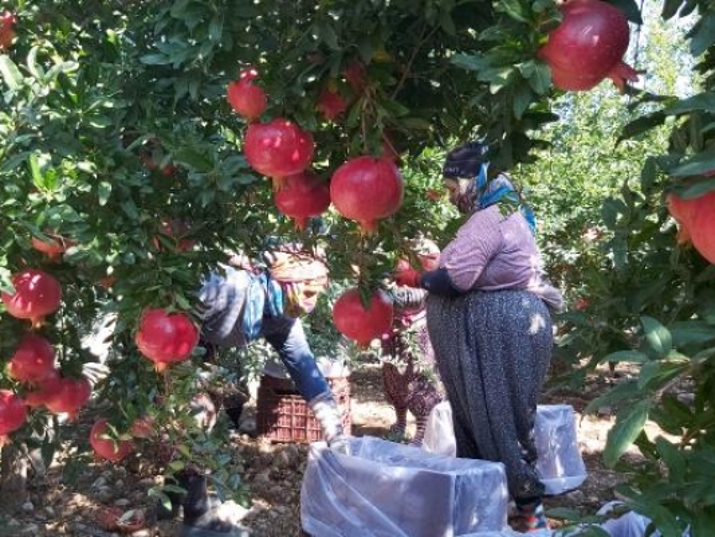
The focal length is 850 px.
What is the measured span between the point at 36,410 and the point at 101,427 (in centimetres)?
22

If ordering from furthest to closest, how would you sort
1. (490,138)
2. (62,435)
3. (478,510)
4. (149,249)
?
(478,510) → (62,435) → (149,249) → (490,138)

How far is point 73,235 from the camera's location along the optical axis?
1.35 meters

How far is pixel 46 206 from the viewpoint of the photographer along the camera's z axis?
1.34 m

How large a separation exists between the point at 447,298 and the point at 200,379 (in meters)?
1.33

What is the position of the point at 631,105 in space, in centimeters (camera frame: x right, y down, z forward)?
(33, -20, 103)

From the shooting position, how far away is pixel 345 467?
301cm

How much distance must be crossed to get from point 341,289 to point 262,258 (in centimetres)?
221

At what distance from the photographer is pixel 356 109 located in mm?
1196

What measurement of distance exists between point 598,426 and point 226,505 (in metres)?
2.78

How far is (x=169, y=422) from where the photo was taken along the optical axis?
1.76m

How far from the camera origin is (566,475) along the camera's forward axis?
401cm

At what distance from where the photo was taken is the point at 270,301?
11.3ft

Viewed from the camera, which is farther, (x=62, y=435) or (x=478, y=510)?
(x=478, y=510)

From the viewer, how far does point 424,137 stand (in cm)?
139

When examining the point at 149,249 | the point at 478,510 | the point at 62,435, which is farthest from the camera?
the point at 478,510

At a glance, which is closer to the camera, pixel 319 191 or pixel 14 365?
pixel 319 191

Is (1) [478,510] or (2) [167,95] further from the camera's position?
(1) [478,510]

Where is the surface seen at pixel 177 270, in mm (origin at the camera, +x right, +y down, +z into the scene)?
(-300, 3, 1409)

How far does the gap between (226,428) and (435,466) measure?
877 mm

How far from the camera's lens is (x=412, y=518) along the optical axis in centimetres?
285

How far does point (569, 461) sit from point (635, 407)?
138 inches

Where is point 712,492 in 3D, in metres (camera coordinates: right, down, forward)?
(0.33, 0.21, 0.80)
